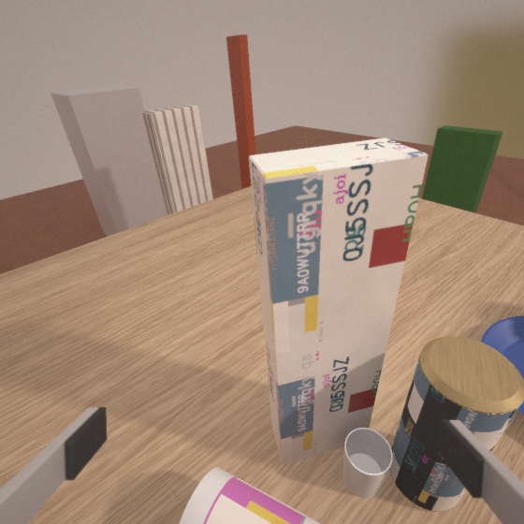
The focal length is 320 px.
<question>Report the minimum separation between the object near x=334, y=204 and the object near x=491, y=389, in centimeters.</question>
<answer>~2.0 cm</answer>
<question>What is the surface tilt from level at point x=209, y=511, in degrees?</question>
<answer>~8°</answer>
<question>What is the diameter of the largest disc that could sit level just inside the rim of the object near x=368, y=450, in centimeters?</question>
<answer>~3.2 cm</answer>
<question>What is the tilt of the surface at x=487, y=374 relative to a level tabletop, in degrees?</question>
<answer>~0°</answer>
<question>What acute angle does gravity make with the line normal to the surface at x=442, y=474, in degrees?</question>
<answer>~90°</answer>
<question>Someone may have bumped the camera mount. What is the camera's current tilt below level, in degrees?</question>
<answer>~33°</answer>
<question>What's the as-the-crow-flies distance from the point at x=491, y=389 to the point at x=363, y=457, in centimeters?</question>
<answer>~13.7 cm</answer>
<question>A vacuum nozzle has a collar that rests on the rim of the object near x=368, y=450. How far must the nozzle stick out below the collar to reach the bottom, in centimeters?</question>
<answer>~3.4 cm</answer>
